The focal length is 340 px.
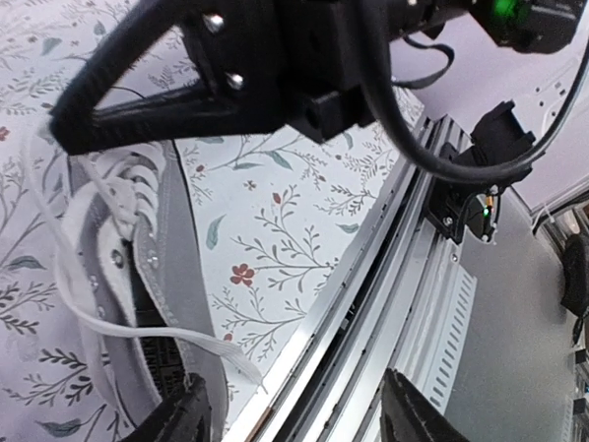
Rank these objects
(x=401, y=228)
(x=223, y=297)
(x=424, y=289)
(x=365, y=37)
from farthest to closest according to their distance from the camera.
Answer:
(x=401, y=228) > (x=424, y=289) > (x=223, y=297) > (x=365, y=37)

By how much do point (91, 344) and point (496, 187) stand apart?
0.442 metres

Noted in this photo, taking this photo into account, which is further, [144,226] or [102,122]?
[144,226]

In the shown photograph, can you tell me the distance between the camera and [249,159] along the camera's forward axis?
294mm

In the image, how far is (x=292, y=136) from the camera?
336 millimetres

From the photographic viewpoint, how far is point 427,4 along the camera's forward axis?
113 mm

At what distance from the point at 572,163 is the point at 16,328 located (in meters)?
0.807

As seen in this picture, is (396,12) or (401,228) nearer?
(396,12)

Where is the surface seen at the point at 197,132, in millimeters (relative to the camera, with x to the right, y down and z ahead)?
(-33, -30, 108)

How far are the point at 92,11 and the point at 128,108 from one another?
33.0 centimetres

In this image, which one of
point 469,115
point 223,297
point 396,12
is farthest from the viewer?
point 469,115

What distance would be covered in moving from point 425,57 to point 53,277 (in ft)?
2.057

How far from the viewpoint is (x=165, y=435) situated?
0.062m

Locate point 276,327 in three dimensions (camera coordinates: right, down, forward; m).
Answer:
(-0.013, 0.077, 0.234)

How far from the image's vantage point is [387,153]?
40.7 centimetres

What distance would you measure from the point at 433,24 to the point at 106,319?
196mm

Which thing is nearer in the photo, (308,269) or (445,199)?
(308,269)

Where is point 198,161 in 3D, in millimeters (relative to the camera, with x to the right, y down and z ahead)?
(-79, -49, 268)

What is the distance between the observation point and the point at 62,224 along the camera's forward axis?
0.118 metres

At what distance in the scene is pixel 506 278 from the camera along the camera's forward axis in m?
0.423

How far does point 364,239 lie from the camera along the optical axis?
31.6 cm

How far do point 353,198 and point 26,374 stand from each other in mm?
314

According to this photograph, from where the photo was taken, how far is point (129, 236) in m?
0.146
